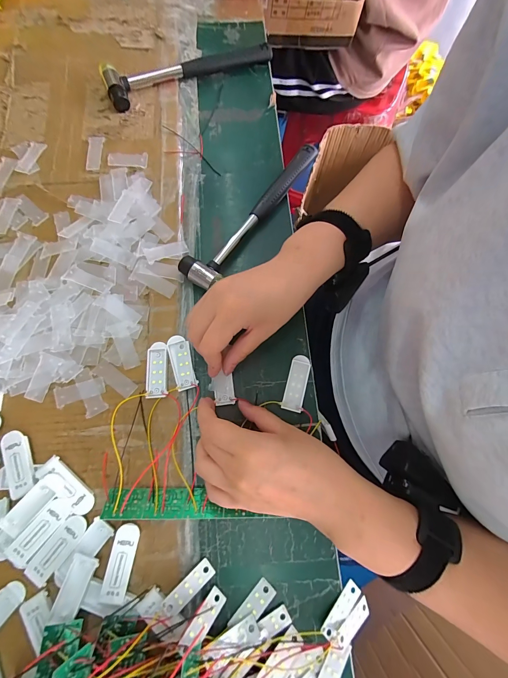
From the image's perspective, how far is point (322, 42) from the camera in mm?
576

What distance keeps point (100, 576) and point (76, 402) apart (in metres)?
0.152

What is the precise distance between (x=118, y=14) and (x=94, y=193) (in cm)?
31.1

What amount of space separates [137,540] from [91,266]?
0.275 metres

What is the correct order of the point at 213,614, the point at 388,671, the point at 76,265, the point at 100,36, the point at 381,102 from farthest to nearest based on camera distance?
the point at 381,102, the point at 388,671, the point at 100,36, the point at 76,265, the point at 213,614

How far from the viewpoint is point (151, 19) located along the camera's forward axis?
1.393 feet

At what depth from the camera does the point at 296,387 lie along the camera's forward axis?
0.296m

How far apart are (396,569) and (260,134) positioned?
0.494 metres

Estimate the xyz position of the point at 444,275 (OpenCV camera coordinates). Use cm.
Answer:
(12.4, -4.1, 18.8)

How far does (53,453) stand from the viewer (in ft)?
0.895

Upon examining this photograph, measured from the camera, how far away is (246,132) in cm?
39.3

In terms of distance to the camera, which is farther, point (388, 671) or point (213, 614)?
point (388, 671)

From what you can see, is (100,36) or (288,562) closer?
(288,562)

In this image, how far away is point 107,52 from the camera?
0.405 metres

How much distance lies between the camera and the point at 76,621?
23.0 centimetres

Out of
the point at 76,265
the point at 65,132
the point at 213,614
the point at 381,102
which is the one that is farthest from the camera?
the point at 381,102

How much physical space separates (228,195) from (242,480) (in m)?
0.325

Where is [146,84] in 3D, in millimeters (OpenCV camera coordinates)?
(-145, -344, 390)

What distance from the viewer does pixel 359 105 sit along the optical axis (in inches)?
28.85

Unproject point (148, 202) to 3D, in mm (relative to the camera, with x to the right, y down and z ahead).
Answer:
(-125, -161, 341)

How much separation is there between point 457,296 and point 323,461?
0.151 metres

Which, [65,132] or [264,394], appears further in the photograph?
[65,132]

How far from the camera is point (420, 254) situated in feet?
0.704
